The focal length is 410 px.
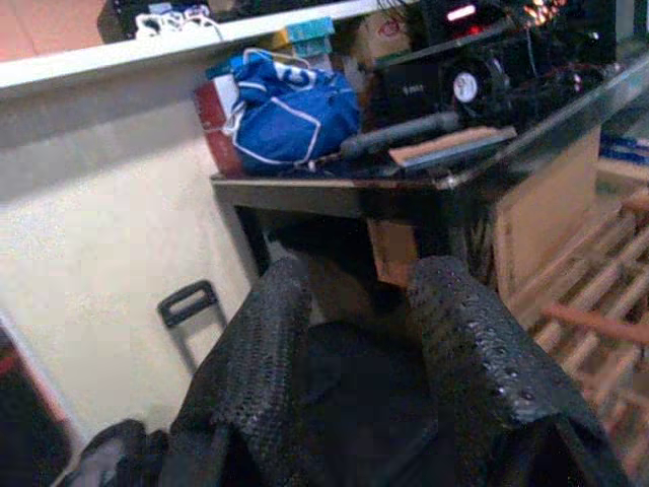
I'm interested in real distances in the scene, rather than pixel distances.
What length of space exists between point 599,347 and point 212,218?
859 mm

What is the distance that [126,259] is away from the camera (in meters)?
0.938

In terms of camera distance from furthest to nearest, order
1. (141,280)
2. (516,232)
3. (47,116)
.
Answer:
1. (141,280)
2. (47,116)
3. (516,232)

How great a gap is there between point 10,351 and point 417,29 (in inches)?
49.37

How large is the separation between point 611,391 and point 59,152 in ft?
3.297

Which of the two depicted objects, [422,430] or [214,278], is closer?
[422,430]

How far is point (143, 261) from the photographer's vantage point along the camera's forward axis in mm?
961

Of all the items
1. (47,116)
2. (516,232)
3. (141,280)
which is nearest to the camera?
(516,232)

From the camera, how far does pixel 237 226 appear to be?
1.020 meters

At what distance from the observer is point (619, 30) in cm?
78.8

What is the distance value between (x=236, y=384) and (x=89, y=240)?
3.172 ft

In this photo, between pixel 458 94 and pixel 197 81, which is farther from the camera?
pixel 197 81

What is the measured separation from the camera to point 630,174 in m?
0.889

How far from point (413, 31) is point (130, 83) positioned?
771mm

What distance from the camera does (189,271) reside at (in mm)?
1029

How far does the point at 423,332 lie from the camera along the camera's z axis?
0.291ft

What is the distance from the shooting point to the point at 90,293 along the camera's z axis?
89.6 centimetres

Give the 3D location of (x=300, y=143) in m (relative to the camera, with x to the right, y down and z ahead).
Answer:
(-0.052, -0.187, 0.792)

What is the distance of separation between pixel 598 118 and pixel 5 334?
1196 mm

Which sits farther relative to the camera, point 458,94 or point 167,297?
point 167,297

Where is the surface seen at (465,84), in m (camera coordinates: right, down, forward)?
(0.250, -0.283, 0.743)

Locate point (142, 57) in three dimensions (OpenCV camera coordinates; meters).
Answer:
(-0.344, -0.340, 0.760)

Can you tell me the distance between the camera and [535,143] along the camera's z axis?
23.86 inches
